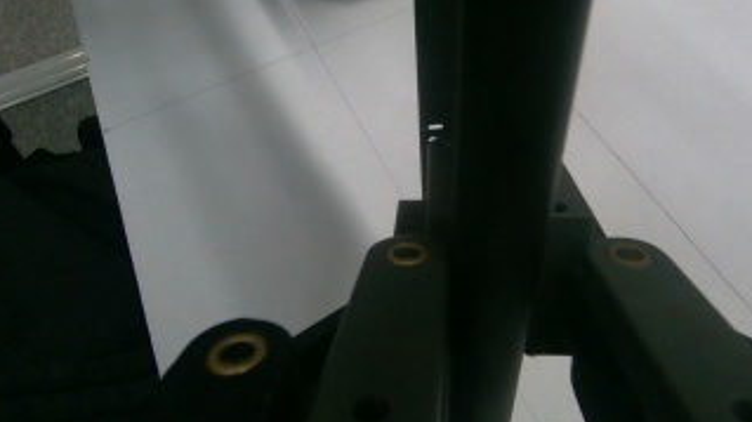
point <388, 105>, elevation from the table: 0.0in.
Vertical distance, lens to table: 7.7in.
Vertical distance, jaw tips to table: 3.9in.
